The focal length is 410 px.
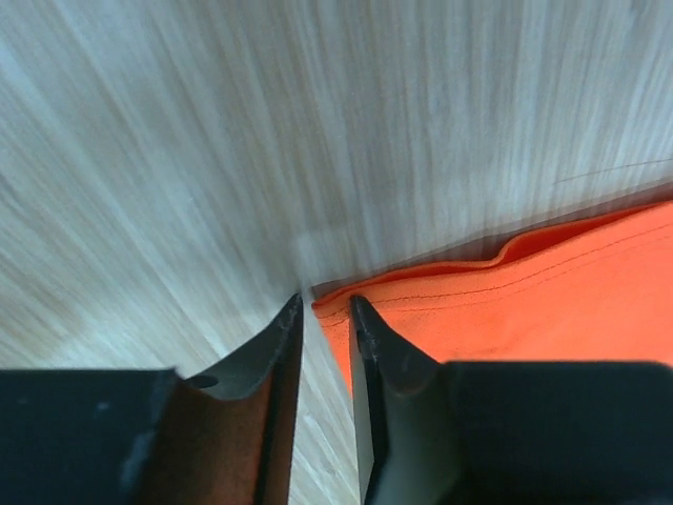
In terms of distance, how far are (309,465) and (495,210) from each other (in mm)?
193

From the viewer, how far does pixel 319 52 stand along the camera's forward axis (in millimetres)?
95

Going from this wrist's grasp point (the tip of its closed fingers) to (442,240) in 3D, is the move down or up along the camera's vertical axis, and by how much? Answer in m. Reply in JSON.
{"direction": "up", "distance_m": 0.023}

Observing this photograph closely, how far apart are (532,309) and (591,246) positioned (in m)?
0.037

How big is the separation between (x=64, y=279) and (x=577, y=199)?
0.552ft

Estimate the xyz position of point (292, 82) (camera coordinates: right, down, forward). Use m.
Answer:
(-0.011, -0.041, 0.099)

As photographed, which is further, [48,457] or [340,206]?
[340,206]

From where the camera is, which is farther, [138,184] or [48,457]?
[138,184]

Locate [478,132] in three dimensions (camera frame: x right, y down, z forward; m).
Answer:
(0.040, -0.035, 0.116)

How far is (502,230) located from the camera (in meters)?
0.143

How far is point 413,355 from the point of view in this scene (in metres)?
0.093

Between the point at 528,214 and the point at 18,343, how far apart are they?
0.591 ft

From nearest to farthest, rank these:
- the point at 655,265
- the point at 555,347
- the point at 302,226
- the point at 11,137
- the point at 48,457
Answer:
the point at 48,457, the point at 11,137, the point at 302,226, the point at 655,265, the point at 555,347

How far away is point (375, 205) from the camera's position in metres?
0.127

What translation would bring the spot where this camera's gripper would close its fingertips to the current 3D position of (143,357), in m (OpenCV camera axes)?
(-0.070, 0.021, 0.007)

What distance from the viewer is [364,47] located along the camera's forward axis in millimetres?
96

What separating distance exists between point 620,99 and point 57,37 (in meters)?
0.142

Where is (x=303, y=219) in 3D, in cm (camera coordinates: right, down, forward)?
(-1.0, -1.1, 12.6)

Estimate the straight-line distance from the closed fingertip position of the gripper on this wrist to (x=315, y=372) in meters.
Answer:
0.047

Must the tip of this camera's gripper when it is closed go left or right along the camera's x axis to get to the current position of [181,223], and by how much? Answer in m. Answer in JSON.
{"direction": "left", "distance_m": 0.042}

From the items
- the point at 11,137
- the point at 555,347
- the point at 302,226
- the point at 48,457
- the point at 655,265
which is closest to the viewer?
the point at 48,457

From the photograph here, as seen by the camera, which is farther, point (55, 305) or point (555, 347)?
point (555, 347)

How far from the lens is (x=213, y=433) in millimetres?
41

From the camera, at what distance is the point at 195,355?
6.30 inches

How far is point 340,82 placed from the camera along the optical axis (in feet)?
0.330

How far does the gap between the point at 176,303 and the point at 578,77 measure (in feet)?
0.457

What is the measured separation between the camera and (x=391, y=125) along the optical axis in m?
0.110
